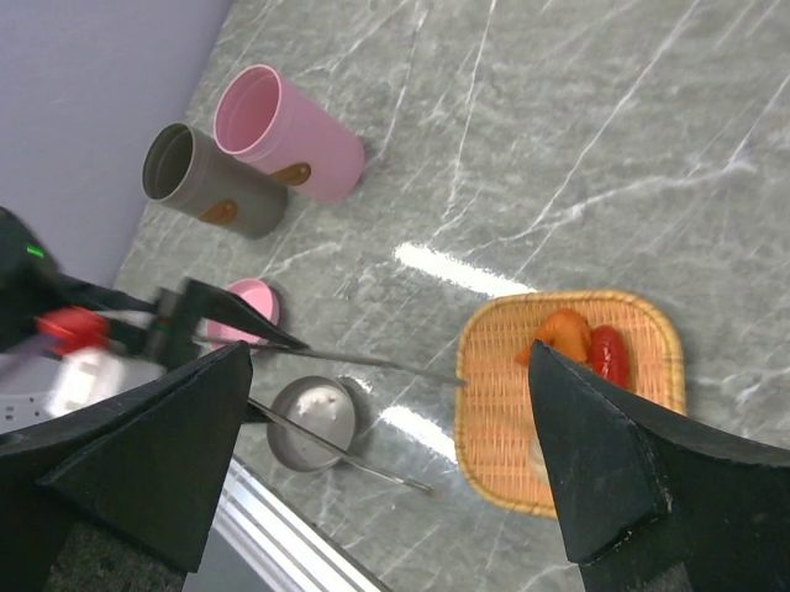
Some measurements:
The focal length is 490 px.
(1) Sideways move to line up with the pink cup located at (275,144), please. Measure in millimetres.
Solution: 137 to the left
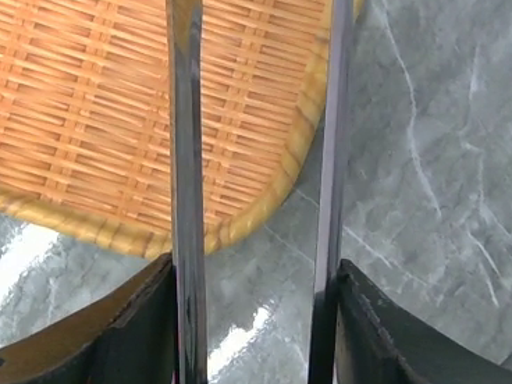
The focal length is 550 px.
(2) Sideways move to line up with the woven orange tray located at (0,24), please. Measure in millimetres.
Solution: 113 to the left
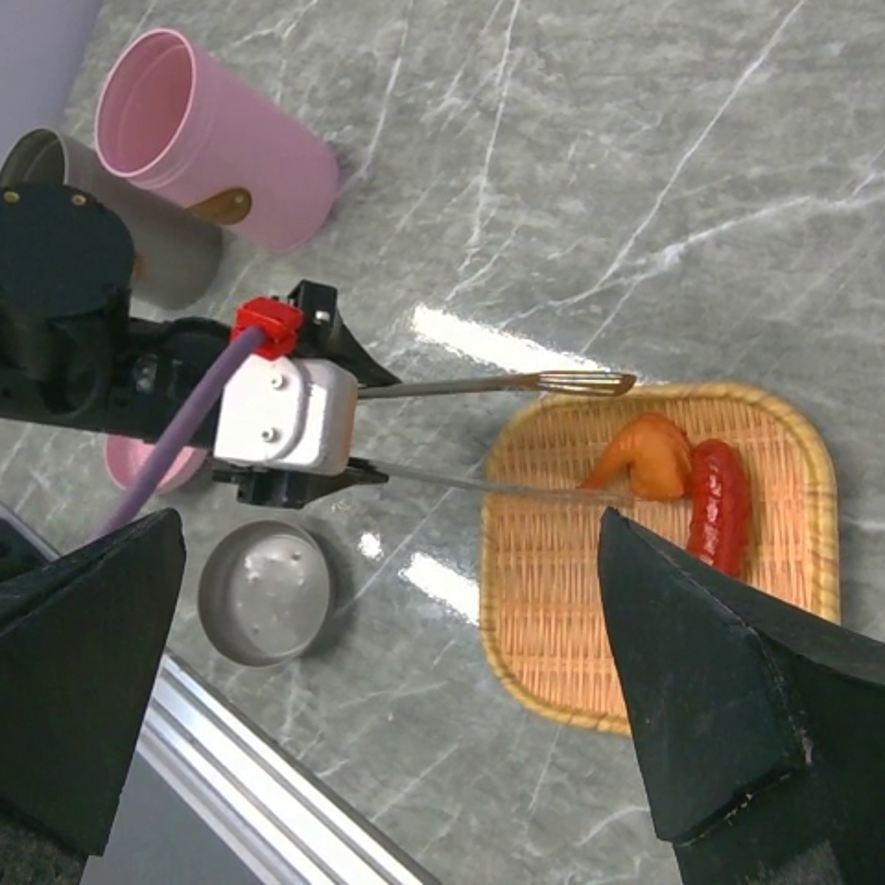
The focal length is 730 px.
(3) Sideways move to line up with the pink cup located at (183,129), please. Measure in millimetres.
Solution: 148 to the left
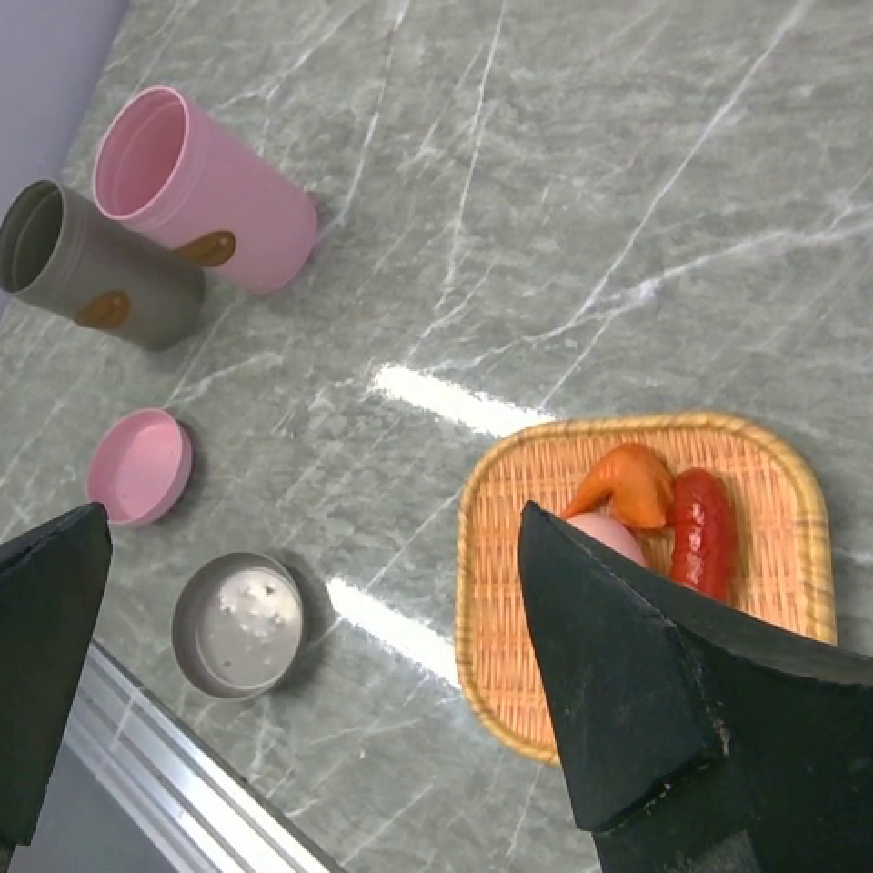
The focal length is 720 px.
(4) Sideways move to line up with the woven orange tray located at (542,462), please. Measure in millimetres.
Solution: 134 to the right
